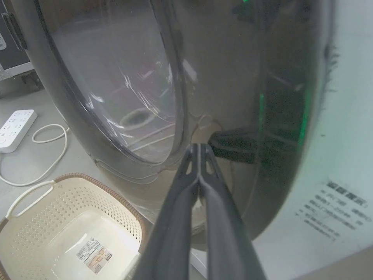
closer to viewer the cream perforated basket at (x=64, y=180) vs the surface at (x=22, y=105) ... the cream perforated basket at (x=64, y=180)
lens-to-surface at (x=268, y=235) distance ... 170 mm
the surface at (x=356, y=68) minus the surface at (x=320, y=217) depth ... -48 mm
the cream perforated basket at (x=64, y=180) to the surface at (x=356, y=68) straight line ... 591 mm
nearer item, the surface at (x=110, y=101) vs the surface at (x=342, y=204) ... the surface at (x=342, y=204)
